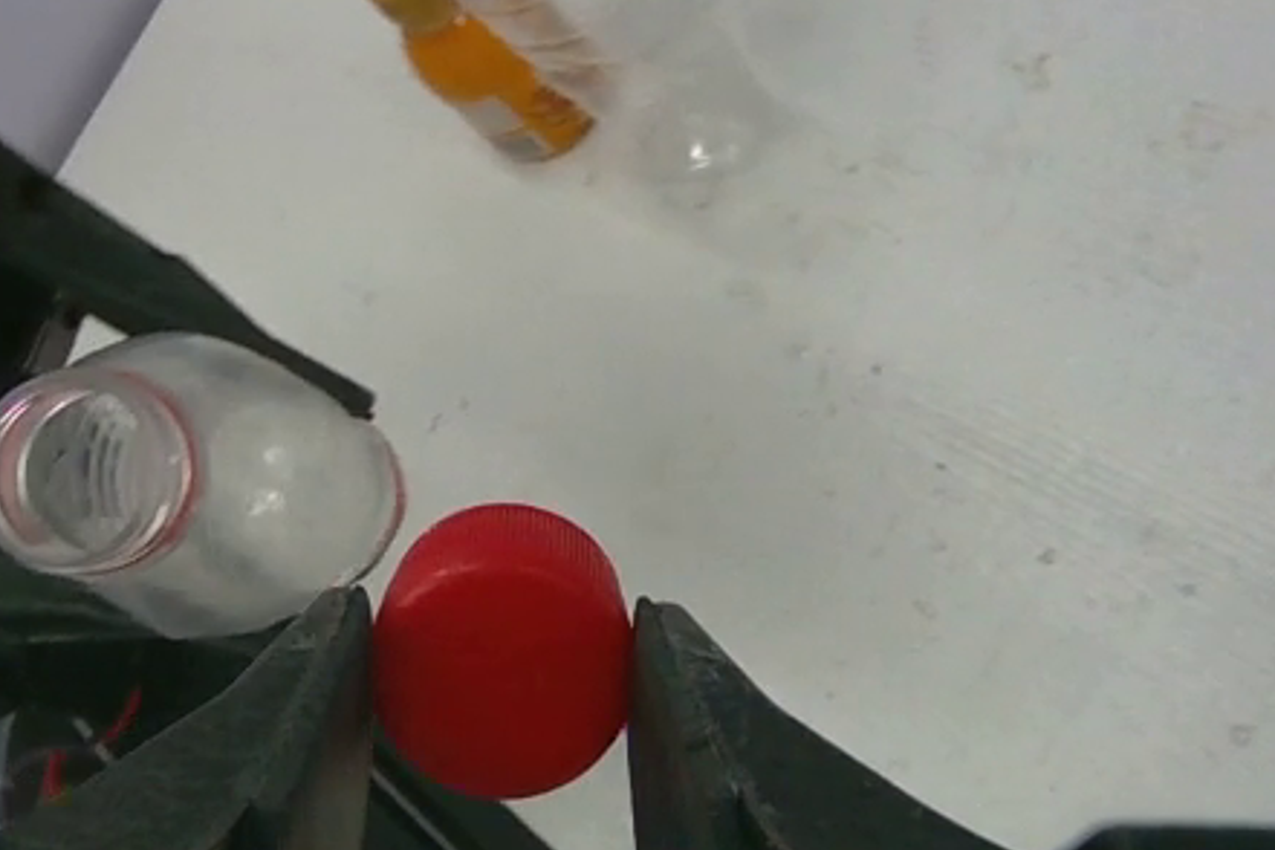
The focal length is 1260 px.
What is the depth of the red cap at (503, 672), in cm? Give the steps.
Actual size ~ 3.2 cm
Edge pixels: (503, 507), (503, 796)
Apparent size = 796 - 507 = 289 px
Distance = focal length * actual size / apparent size = 1260 * 3.2 / 289 = 14.0 cm
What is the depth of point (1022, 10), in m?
0.48
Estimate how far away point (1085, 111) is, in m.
0.46
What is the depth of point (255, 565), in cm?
23.1
